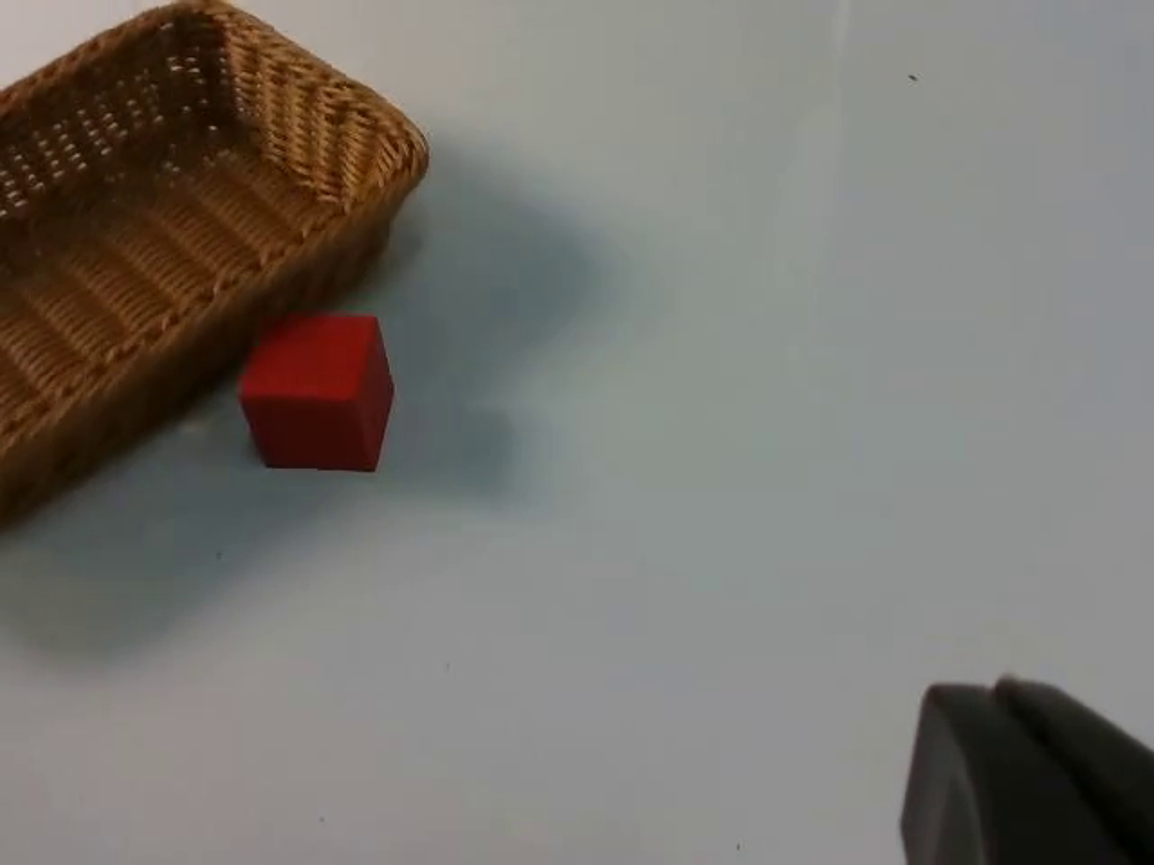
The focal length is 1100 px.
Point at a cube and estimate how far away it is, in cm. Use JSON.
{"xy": [320, 390], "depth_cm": 45.2}
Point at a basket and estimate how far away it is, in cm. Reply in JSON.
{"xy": [164, 163], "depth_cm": 61.0}
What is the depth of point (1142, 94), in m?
0.645
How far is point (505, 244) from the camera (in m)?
0.583
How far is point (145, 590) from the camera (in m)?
0.456
